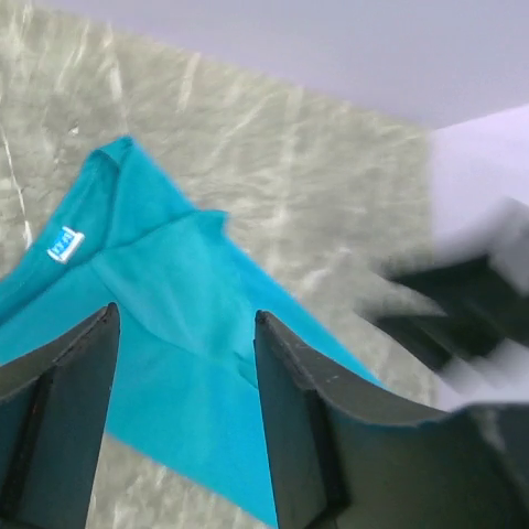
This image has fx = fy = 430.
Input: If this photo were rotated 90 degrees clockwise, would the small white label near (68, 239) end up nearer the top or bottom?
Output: top
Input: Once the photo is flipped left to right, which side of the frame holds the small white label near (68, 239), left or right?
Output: right
